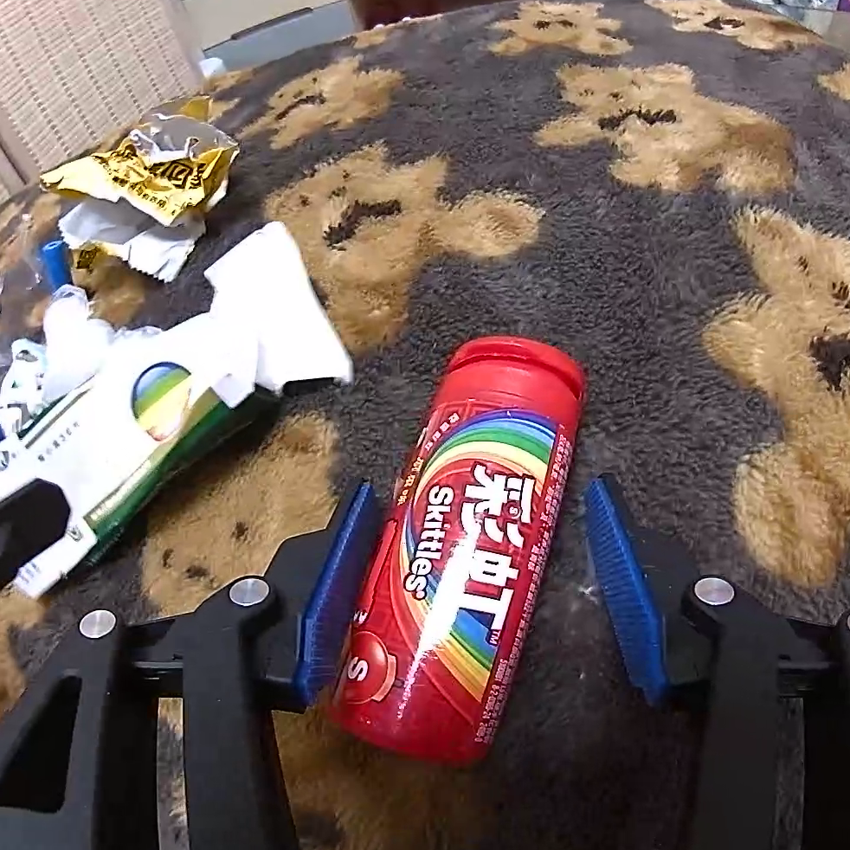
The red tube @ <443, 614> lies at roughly 87 millimeters from the camera.
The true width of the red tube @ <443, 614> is 32 millimeters.
